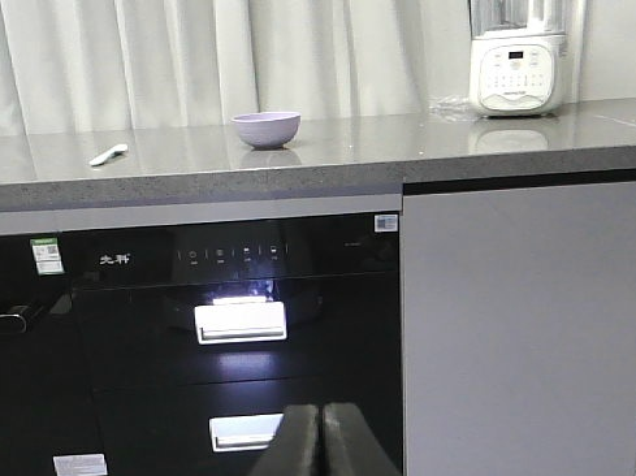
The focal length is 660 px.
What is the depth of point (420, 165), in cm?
106.4
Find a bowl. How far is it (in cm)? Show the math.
Position in the image: (265, 130)
Opposite edges: (237, 130), (295, 130)
Span in the image = 295 - 237 = 58 px
Physical span: about 10.8 cm
Distance from the camera = focal length * physical span / span in the image = 660 * 10.8 / 58 = 122.9 cm
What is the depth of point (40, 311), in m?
1.172
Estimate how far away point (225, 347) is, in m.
1.209
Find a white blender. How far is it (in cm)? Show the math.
Position in the image: (518, 52)
Opposite edges: (471, 58), (563, 58)
Span in the image = 563 - 471 = 92 px
Physical span: about 18.6 cm
Distance from the camera = focal length * physical span / span in the image = 660 * 18.6 / 92 = 133.4 cm
